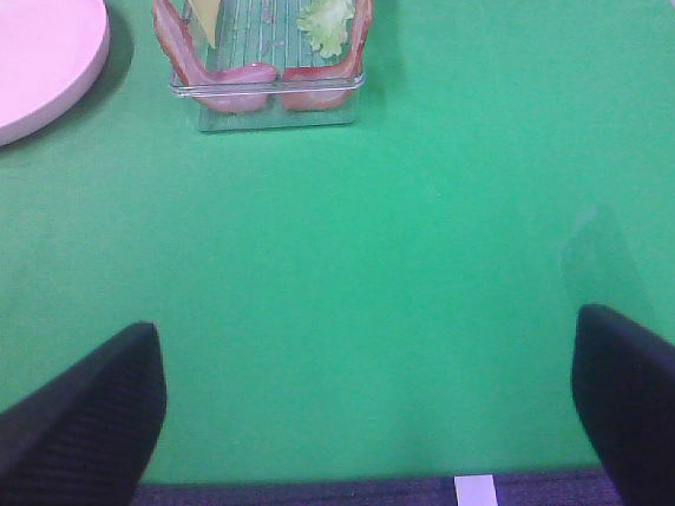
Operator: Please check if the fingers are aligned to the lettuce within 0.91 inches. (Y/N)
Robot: N
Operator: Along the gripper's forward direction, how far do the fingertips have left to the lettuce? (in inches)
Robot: 16.4 inches
